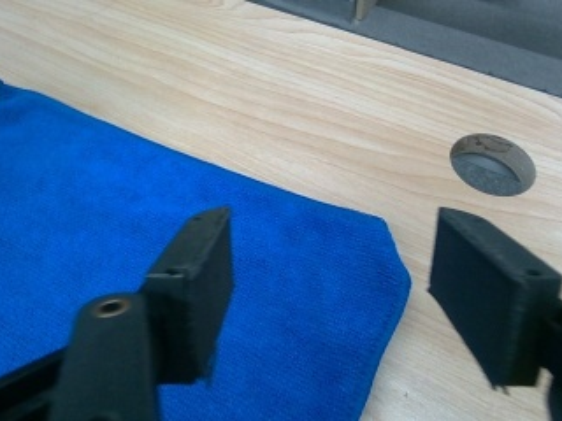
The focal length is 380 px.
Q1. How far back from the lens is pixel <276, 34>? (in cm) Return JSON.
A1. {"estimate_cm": 30.8}

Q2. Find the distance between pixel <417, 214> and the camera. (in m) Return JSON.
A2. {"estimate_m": 0.205}

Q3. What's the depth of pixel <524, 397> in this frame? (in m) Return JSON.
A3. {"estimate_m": 0.152}

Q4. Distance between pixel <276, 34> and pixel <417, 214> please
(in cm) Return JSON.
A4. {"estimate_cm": 19.4}

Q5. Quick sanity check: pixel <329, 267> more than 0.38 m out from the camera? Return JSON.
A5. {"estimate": false}

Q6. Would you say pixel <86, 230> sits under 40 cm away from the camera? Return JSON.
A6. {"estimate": true}

